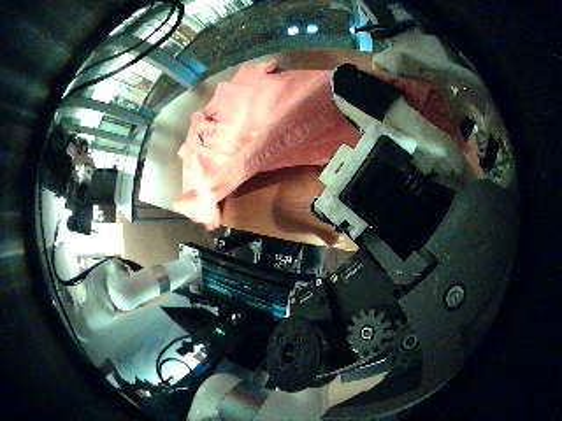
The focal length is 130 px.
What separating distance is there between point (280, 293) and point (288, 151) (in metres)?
0.359

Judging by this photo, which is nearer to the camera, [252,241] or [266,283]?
[266,283]

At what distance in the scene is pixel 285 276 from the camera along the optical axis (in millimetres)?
327

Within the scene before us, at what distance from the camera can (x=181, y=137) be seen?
0.411 m

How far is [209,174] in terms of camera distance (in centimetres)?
34.0

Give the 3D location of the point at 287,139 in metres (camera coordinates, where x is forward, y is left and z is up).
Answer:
(0.262, -0.024, 0.144)

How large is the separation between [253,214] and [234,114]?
27.6 cm

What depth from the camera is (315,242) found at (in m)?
0.247

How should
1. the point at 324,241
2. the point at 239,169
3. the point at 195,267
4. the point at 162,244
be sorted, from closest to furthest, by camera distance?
the point at 324,241 → the point at 239,169 → the point at 195,267 → the point at 162,244

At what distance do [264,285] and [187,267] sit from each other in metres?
0.284

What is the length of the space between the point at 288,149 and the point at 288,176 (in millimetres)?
57

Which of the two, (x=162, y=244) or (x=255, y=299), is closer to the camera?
(x=255, y=299)

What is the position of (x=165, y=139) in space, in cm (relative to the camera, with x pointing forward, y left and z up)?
(46.5, 52.2, 32.2)

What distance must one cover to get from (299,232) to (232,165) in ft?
0.719

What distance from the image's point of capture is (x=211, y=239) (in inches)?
50.96

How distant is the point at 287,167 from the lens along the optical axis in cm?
27.1

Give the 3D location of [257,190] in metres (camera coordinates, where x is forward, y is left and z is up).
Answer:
(0.292, 0.042, 0.037)

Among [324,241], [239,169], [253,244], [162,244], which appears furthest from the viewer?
[162,244]

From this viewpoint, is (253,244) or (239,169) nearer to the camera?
(239,169)

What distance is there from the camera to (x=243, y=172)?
296 mm

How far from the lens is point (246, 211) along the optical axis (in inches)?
11.79

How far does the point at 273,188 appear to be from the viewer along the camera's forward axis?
0.280 metres

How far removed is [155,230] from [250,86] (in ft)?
8.787
